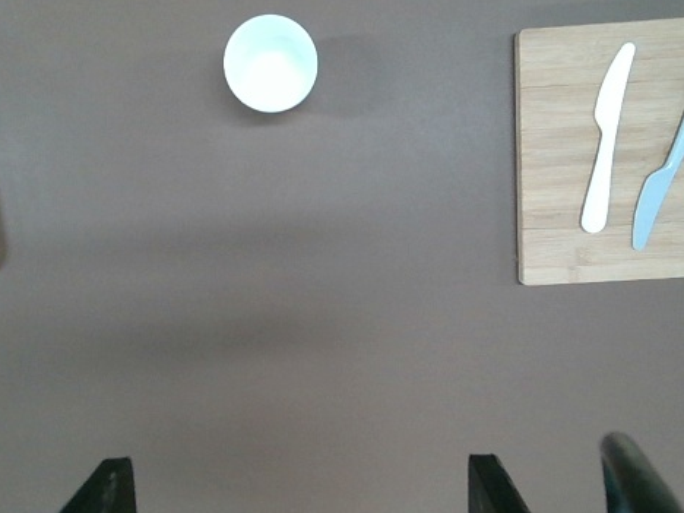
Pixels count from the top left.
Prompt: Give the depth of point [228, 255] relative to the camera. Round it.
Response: That's 56 cm.

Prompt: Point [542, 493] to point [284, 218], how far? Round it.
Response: approx 39 cm

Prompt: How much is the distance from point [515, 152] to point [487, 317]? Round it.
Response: About 16 cm apart.

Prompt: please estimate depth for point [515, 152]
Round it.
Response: 54 cm, roughly.

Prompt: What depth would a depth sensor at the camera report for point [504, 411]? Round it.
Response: I'd say 58 cm.

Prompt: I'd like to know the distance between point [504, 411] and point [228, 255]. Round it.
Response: It comes to 32 cm.

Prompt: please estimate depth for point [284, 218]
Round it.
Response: About 56 cm from the camera.

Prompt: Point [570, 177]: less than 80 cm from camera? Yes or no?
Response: Yes.

